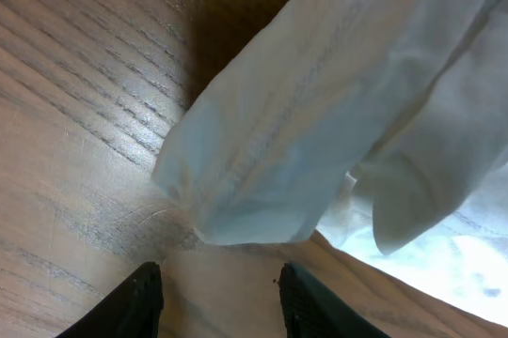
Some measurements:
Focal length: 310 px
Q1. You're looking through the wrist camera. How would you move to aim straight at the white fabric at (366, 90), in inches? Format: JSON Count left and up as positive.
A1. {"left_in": -1.2, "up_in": 2.3}

